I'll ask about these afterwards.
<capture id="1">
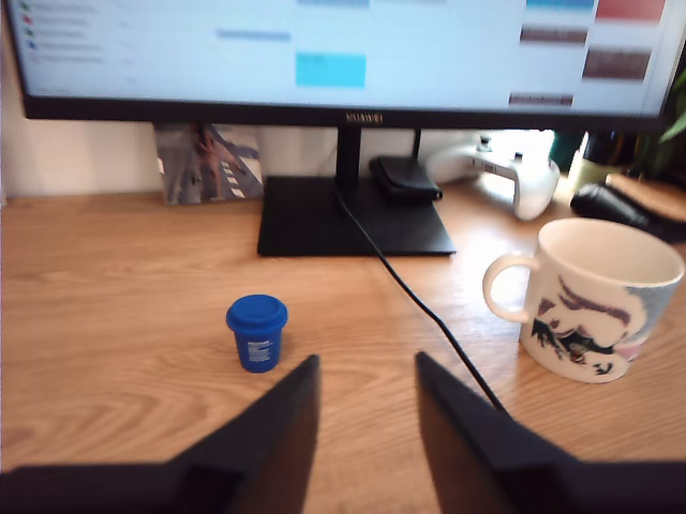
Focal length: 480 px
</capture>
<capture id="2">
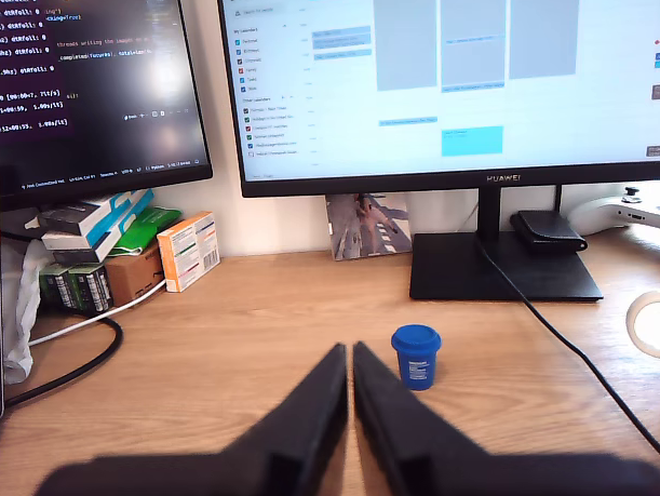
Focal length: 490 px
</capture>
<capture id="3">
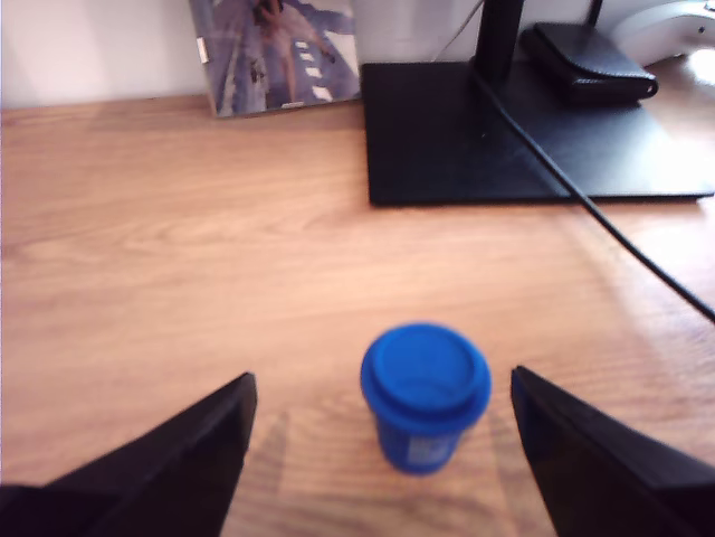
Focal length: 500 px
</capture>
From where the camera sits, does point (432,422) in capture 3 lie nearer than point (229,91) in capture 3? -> Yes.
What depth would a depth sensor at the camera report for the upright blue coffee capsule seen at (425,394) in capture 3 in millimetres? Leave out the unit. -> 126
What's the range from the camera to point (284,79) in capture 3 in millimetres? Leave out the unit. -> 331
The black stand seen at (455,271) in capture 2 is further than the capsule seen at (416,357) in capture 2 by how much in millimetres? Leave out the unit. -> 182
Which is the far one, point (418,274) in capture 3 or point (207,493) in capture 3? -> point (418,274) in capture 3
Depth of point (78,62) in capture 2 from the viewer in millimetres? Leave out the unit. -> 486
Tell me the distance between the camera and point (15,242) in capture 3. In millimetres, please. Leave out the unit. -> 240
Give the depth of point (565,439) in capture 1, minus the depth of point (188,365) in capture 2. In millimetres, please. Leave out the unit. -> -164
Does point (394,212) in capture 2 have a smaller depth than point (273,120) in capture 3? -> No.
